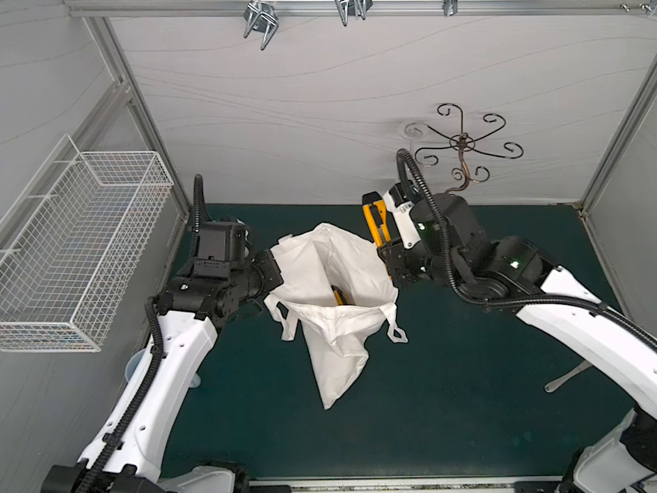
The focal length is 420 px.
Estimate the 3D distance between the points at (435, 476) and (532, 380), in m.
0.288
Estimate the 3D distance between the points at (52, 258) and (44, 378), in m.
0.209
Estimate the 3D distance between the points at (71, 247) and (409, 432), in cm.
71.2
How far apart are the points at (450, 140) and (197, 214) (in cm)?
57.1
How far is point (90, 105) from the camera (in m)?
0.866
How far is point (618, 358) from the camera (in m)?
0.434
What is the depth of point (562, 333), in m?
0.455
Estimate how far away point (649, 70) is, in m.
0.957
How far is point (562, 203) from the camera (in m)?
1.282
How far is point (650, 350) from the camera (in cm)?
43.6
